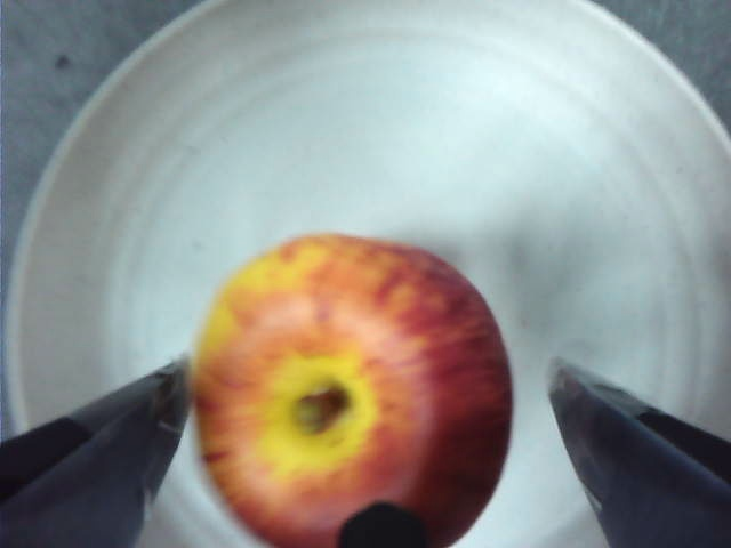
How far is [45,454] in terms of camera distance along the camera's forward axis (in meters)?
0.08

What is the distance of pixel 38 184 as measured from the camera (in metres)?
0.17

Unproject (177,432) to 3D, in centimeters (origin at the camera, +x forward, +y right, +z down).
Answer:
(12.0, -4.6, 3.7)

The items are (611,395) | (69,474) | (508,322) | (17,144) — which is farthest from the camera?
(17,144)

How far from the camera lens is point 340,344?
9.2 centimetres

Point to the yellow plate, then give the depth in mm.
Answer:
[344, 137], 170 mm

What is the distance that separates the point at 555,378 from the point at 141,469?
0.10 m

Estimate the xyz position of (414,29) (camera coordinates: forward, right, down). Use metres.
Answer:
(0.172, 0.013, -0.081)

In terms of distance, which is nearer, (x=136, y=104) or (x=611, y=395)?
(x=611, y=395)

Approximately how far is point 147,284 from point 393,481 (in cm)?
11.3

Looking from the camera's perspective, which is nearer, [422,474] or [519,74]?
[422,474]

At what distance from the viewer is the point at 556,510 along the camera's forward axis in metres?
0.15

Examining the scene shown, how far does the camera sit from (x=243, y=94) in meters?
0.17

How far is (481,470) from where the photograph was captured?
0.09m

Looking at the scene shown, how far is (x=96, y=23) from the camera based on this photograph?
7.12 inches

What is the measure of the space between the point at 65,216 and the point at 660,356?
184mm

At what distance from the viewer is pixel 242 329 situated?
3.81 inches

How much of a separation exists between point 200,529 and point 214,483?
0.229 feet
